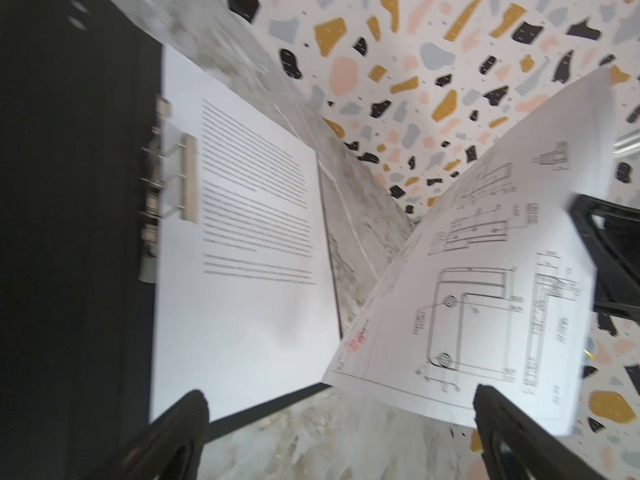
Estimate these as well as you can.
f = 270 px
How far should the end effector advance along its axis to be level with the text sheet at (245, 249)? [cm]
16.5
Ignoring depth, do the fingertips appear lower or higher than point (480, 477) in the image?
Higher.
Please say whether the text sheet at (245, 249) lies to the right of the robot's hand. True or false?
False.
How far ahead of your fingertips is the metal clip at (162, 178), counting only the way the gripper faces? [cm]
14.5
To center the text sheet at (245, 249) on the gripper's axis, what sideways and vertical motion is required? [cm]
left 8.6 and down 2.3
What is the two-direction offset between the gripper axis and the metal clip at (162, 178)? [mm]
left 132 and up 43
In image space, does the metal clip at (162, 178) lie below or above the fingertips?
Above.
